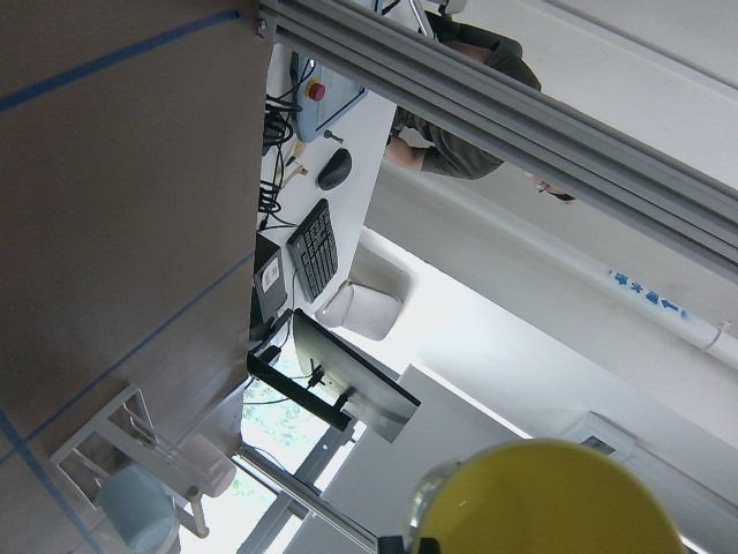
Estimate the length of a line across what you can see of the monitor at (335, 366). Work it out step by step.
Actual span ~ 31.2 cm
Endpoints: (293, 337), (408, 418)
Span in pixels = sqrt((408 - 293)**2 + (418 - 337)**2) = 141 px
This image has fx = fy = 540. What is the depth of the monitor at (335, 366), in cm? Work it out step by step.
Distance from the camera = focal length * actual span / span in pixels = 540 * 31.2 / 141 = 119.5 cm
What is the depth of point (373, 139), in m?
1.34
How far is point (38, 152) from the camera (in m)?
0.41
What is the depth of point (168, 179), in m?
0.56
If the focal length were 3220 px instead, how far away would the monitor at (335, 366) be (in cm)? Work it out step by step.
Distance from the camera = focal length * actual span / span in pixels = 3220 * 31.2 / 141 = 712.5 cm
